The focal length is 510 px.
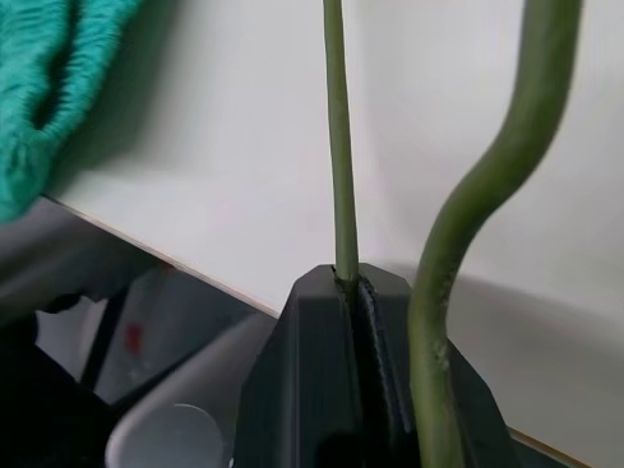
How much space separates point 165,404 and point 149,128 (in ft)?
0.649

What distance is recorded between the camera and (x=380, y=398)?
64mm

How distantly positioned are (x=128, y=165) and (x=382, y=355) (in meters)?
0.102

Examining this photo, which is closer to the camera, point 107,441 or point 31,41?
point 31,41

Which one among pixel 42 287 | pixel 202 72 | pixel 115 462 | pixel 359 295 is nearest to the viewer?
pixel 359 295

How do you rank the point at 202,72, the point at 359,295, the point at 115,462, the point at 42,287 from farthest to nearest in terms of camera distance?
the point at 42,287
the point at 115,462
the point at 202,72
the point at 359,295

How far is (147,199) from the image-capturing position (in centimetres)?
13.8

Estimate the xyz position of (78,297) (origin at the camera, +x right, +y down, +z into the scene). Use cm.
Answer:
(-20.2, 5.5, 42.4)

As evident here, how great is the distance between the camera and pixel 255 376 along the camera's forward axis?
0.215 feet

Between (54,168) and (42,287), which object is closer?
(54,168)

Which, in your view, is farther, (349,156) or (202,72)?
(202,72)

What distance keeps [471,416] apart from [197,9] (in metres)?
0.116

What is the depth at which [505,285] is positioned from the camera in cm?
9.4

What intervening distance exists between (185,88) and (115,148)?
28 mm

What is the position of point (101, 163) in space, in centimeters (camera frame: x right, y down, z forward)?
(-6.1, -2.0, 14.3)

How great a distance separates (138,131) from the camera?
13.7 cm

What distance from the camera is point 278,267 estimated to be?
123 millimetres

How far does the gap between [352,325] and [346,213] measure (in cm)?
2.1

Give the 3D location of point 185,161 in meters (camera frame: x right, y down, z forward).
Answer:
(-0.034, -0.019, 0.132)

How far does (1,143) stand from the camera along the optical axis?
0.135m

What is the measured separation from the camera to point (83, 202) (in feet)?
0.479

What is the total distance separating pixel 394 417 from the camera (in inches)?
2.39
